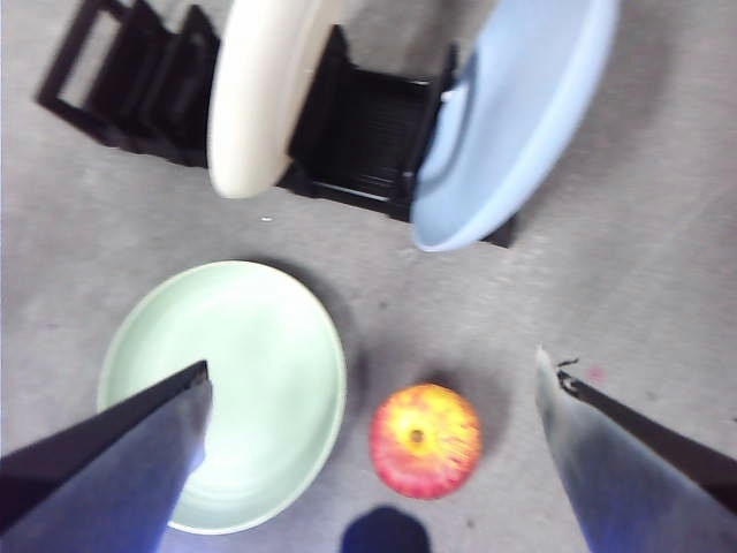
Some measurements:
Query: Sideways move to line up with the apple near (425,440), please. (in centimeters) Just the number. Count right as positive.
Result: 2.9
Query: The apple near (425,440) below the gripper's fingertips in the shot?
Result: yes
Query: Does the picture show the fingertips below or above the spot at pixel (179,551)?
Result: above
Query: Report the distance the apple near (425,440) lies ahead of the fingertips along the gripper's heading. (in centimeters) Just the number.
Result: 14.0
